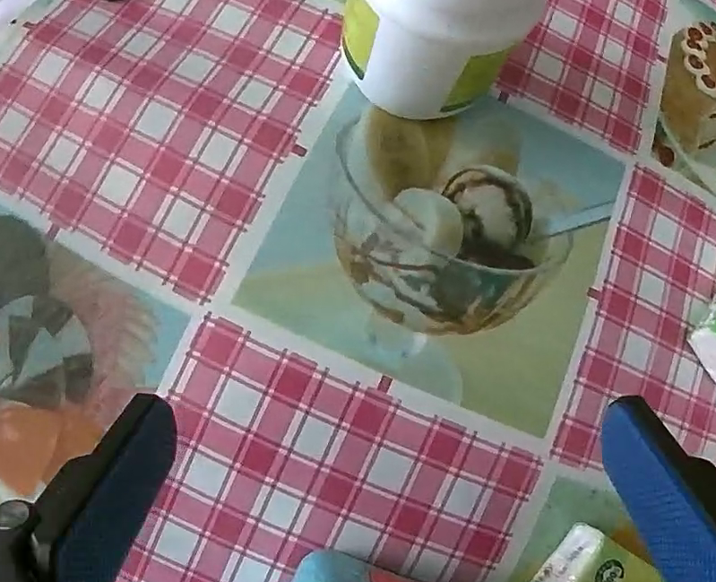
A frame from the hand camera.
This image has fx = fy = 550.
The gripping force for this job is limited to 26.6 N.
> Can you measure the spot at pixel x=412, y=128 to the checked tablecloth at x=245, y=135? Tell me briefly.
Going straight from the spot at pixel x=412, y=128 to the checked tablecloth at x=245, y=135 covers 6.1 centimetres.
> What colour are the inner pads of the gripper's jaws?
Blue
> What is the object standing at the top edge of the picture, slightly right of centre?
A white container with a yellow-green label
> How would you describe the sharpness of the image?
The image is somewhat soft, with limited fine detail.
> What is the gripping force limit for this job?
The gripping force limit for this job is 26.6 N.
